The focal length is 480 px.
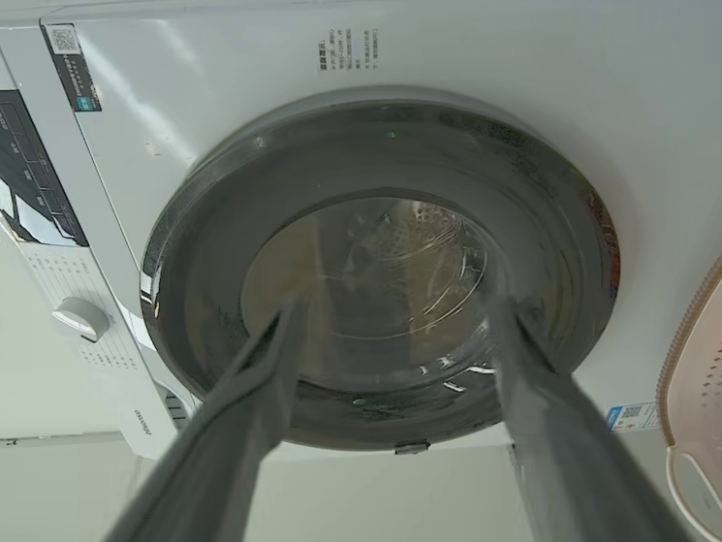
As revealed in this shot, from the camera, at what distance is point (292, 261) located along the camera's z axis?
50.8 cm

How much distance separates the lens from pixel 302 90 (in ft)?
1.288

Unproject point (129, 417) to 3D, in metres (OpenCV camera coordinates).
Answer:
(-0.315, 0.199, 0.662)

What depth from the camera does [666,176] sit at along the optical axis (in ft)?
1.480

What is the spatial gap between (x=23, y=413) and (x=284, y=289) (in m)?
1.500

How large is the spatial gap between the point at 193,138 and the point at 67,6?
133 millimetres

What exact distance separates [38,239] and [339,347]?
0.346m

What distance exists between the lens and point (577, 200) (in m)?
0.408

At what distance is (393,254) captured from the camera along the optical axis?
1.797 ft

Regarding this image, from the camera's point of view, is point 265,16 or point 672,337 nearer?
point 265,16

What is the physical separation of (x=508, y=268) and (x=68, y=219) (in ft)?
1.431

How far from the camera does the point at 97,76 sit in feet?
1.261

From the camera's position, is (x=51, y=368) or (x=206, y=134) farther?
(x=51, y=368)

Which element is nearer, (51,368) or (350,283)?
(350,283)

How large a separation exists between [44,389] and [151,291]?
1.342 metres

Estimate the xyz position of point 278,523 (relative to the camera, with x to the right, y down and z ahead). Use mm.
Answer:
(-229, 698, 1319)

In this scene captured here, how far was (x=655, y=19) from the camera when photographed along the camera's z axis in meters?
0.368

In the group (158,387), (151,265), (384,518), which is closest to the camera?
(151,265)

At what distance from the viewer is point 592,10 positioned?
36.3 cm

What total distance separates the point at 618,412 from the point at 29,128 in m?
0.789

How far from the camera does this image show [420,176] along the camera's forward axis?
0.403 metres

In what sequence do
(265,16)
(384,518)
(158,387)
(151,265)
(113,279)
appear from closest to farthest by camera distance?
(265,16) → (151,265) → (113,279) → (158,387) → (384,518)

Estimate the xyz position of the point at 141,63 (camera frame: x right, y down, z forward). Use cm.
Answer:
(-16.9, -16.0, 37.8)
